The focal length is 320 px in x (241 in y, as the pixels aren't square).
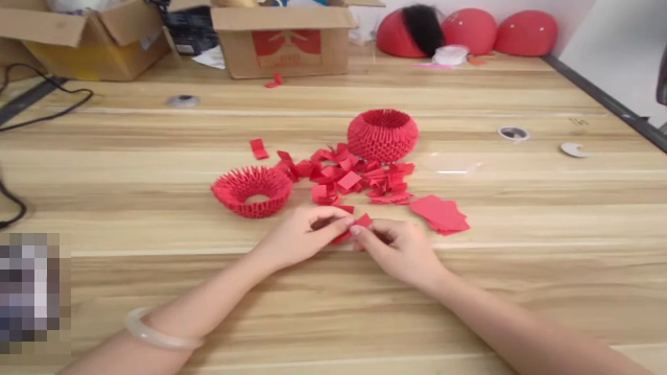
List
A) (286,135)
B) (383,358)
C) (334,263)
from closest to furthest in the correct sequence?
(383,358) → (334,263) → (286,135)

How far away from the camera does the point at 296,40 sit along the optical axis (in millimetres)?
666

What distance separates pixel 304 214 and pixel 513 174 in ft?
1.108

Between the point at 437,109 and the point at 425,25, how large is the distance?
343mm

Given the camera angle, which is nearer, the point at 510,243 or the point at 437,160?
the point at 510,243

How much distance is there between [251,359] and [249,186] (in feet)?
0.839

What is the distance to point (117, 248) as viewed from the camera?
0.402 meters

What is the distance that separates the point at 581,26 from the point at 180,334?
113.3cm

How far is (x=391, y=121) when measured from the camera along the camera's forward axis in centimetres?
44.8

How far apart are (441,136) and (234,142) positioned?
1.157ft

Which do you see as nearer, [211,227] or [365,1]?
[211,227]

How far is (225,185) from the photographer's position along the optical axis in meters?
0.423

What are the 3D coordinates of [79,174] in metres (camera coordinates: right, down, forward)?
(-0.352, -0.024, 0.490)

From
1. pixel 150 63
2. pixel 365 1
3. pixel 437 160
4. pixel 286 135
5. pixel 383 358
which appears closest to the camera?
pixel 383 358

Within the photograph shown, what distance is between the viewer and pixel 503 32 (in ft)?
2.808

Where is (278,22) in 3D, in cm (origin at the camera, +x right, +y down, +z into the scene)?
(-9.5, -38.5, 59.1)

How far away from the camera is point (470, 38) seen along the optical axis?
840 millimetres

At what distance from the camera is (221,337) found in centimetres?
30.7

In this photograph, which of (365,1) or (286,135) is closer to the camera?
(286,135)

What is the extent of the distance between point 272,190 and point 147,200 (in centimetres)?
16.5

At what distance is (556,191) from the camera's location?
0.443 metres

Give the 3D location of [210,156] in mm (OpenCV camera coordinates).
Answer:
(-185, -63, 519)

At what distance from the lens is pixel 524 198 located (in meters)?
0.434
